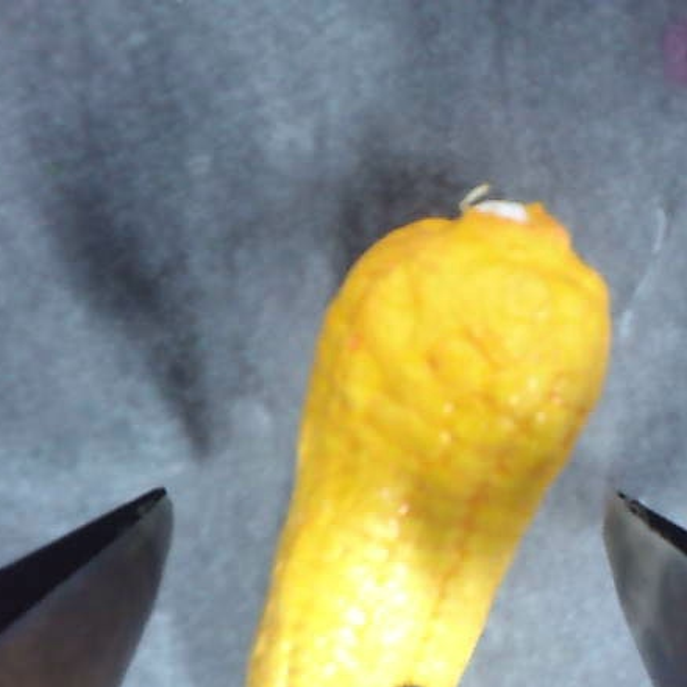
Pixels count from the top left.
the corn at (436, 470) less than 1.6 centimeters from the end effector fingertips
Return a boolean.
False
